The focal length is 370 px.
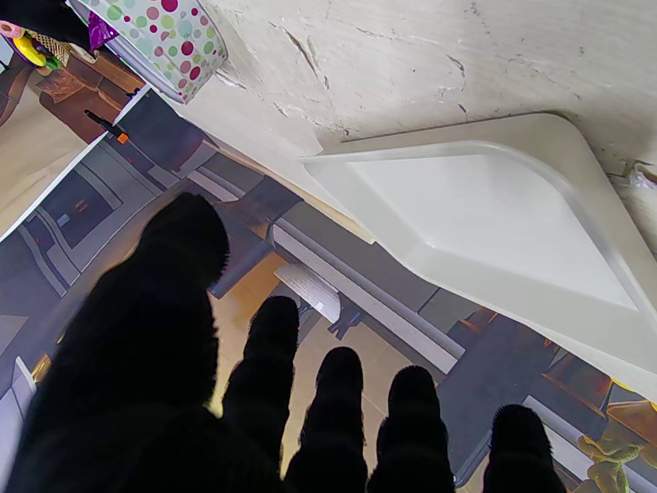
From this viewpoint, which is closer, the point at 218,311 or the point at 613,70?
the point at 613,70

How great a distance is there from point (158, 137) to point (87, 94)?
1810 mm

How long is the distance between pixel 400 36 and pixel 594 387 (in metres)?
0.464

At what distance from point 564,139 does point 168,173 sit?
35.25 inches

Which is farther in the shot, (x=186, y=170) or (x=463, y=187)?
(x=186, y=170)

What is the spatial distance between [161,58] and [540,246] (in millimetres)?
361

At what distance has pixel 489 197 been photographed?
0.275m

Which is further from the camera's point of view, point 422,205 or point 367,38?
point 422,205

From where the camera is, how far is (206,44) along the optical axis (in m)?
0.365

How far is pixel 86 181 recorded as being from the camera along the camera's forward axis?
3.302ft

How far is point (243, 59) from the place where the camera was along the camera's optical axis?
1.279 ft

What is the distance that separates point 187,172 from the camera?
2.864ft

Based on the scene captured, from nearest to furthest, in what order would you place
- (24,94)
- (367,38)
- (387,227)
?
(367,38)
(387,227)
(24,94)

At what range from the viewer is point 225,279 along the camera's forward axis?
0.686 metres

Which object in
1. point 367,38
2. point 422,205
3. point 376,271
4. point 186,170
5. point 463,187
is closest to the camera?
point 367,38

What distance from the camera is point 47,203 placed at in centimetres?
102.2

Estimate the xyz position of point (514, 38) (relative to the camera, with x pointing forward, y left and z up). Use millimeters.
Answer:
(163, -80, 89)

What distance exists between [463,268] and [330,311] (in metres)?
0.245

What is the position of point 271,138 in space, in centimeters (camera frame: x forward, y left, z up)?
(58.7, 9.0, 16.8)

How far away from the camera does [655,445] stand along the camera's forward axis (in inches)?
16.06

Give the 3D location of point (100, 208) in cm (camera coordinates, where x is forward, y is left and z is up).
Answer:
(93.2, 57.9, 9.6)

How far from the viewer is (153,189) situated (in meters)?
0.892

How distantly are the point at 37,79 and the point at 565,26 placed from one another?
339.7 cm
